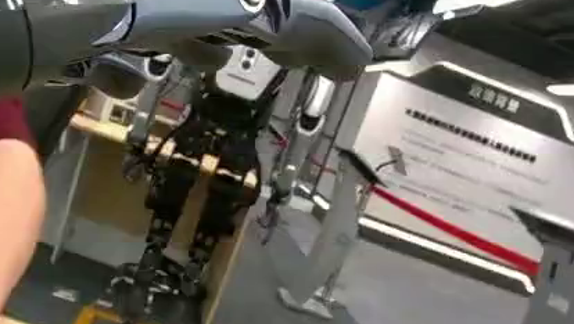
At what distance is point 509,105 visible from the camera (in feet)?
21.90

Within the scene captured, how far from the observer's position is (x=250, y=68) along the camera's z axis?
211.9cm

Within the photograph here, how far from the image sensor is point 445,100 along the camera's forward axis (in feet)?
21.62

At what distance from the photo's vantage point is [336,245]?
3910 mm

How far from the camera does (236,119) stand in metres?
2.18

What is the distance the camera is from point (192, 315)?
2670 mm

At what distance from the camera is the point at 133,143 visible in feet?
7.08

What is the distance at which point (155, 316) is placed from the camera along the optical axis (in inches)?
100.91

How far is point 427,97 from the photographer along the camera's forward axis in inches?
258.20
